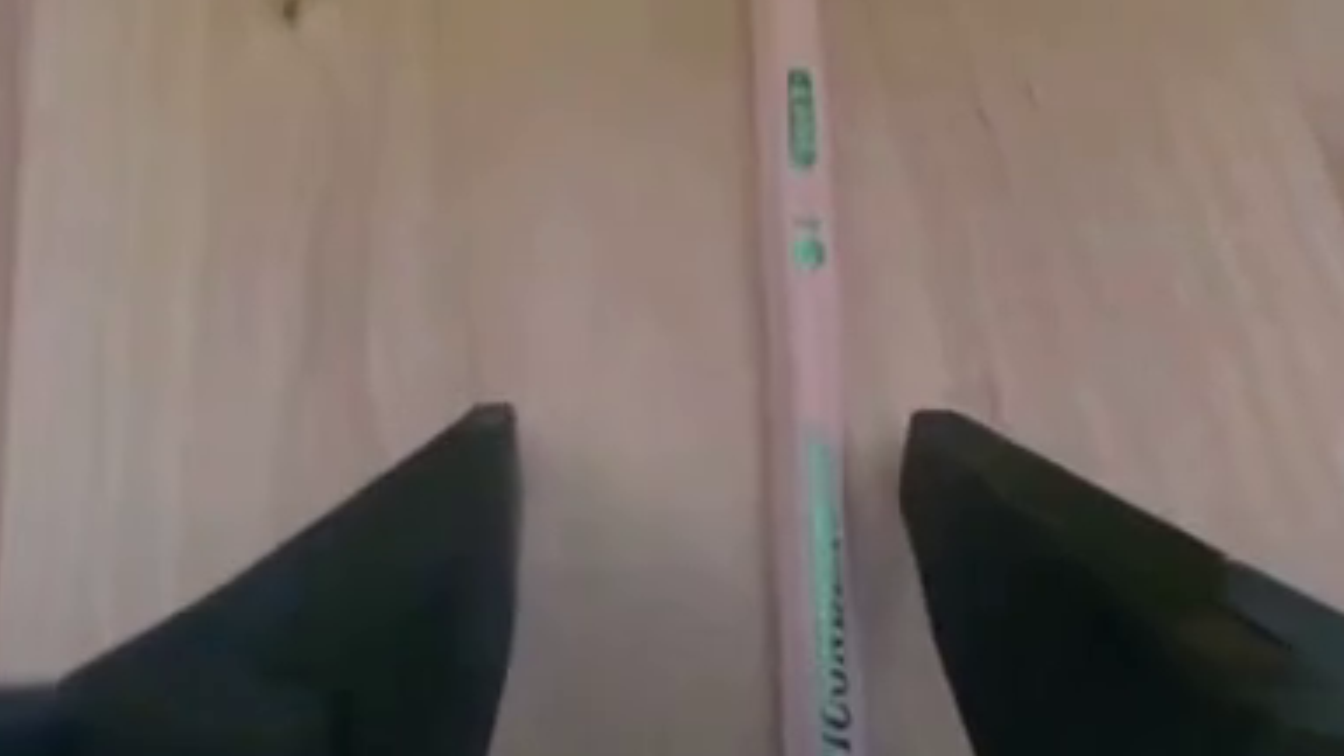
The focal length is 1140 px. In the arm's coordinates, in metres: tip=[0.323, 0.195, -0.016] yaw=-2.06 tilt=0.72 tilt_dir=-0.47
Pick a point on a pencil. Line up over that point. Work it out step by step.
Pencil: at (803, 327)
Going straight down, the gripper lands at: (723, 481)
Offset right in the image ~ 0.008 m
Offset up in the image ~ 0.015 m
Image right, in the arm's axes = (cos(yaw), sin(yaw)) = (cos(-2.06), sin(-2.06)) = (-0.470, -0.883)
Image up, in the arm's axes = (-sin(yaw), cos(yaw)) = (0.883, -0.470)
Move = offset right * image right + offset up * image up = 0.008 * (-0.470, -0.883) + 0.015 * (0.883, -0.470) = (0.009, -0.014) m
Target = tip + move = (0.323, 0.195) + (0.009, -0.014) = (0.332, 0.181) m
Length of the move = sqrt(0.009**2 + (-0.014)**2) = 0.017 m
Lined up before moving (within 0.02 m)? 0.017 < 0.02, so yes
